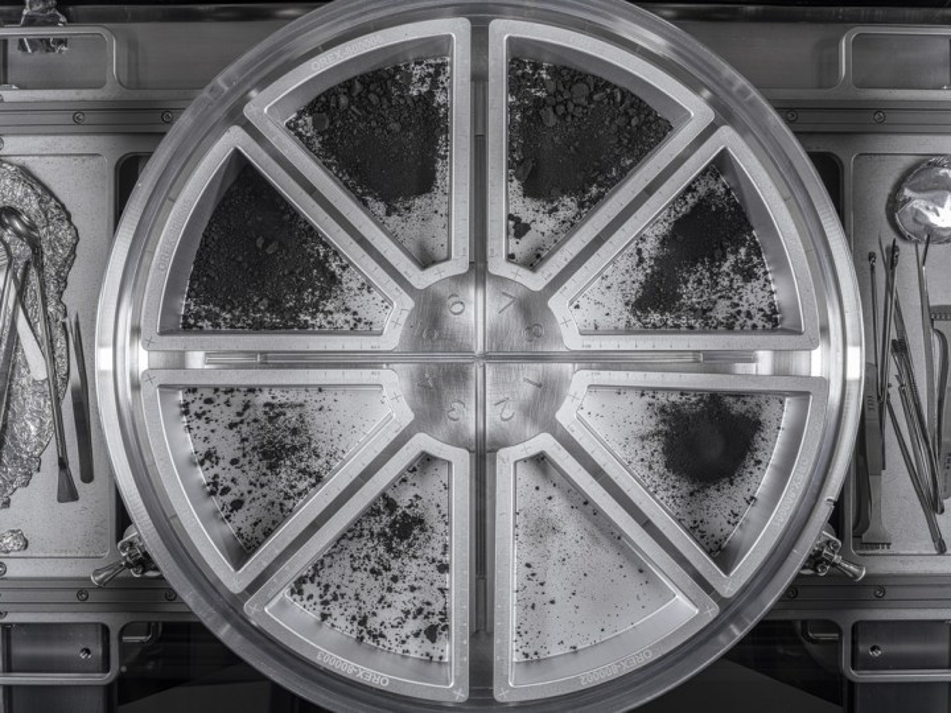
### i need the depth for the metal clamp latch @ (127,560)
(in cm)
55.8cm

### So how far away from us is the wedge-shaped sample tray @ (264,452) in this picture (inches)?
21.9in

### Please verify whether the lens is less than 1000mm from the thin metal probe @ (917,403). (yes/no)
Yes

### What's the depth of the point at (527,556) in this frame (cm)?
55.7cm

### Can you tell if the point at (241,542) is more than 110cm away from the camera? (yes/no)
No

